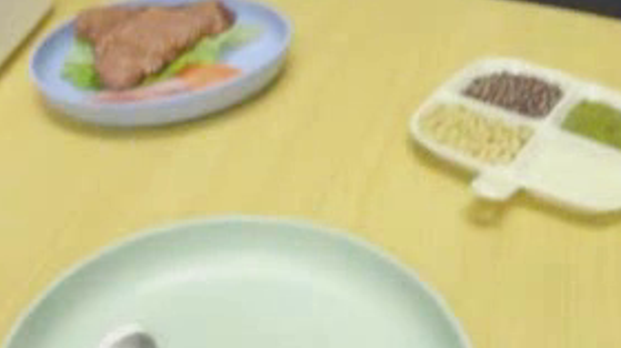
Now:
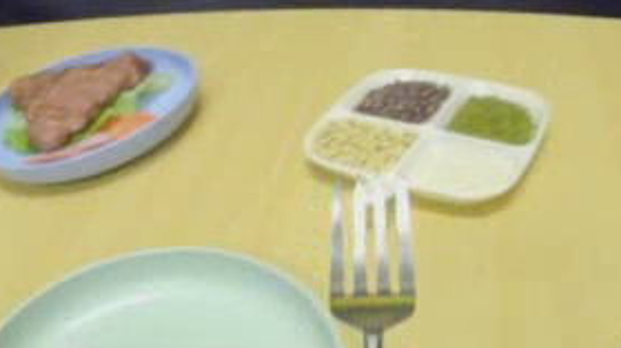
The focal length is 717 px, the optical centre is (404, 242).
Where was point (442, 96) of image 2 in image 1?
[554, 95]
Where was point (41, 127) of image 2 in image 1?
[110, 64]
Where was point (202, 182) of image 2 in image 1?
[290, 149]
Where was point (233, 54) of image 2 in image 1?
[326, 18]
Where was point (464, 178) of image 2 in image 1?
[583, 185]
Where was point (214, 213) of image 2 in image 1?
[303, 185]
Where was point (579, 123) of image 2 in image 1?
out of view
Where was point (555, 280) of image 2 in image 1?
out of view
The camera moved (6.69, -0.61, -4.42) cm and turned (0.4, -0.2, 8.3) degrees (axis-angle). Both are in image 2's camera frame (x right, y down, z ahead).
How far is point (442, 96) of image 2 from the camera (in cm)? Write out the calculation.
In image 1: (554, 95)
Lens distortion: too large to triangulate
Depth by eye ≈ 57.7 cm
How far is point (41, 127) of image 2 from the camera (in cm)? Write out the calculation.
In image 1: (110, 64)
Lens distortion: too large to triangulate
Depth by eye ≈ 55.5 cm
